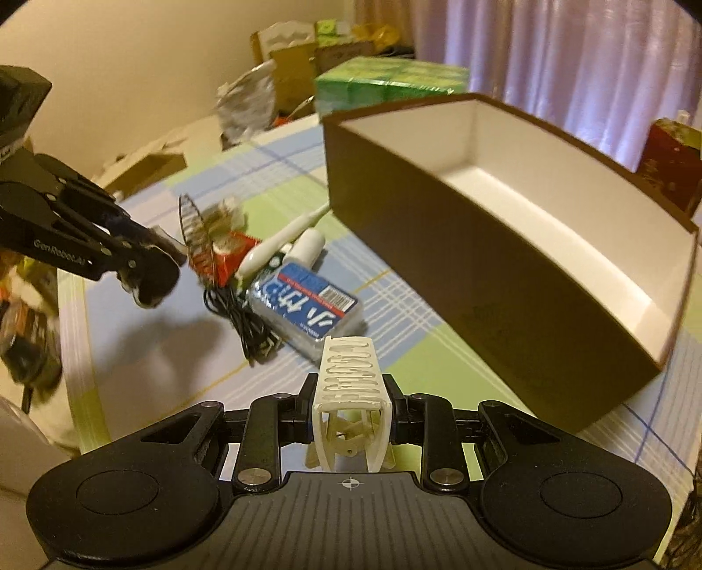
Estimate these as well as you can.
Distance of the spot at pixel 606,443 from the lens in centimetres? 18.3
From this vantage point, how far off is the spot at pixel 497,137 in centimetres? 37.0
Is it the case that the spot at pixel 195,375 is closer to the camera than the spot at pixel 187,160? Yes.
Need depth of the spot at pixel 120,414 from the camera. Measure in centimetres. 21.6
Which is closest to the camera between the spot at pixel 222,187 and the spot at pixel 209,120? spot at pixel 222,187
